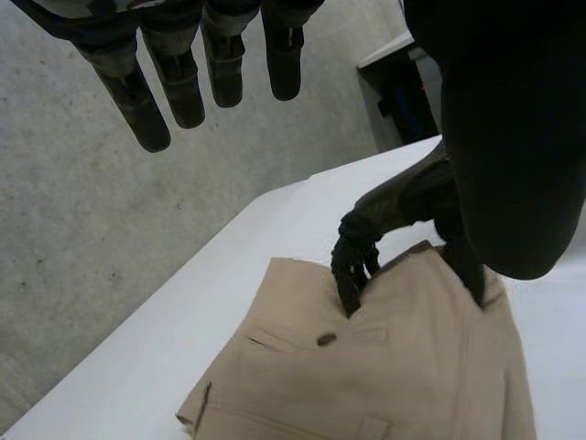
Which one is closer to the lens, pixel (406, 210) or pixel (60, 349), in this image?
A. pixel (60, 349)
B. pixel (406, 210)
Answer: B
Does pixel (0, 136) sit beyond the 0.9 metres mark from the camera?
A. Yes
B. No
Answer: B
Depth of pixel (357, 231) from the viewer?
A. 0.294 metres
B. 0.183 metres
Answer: A
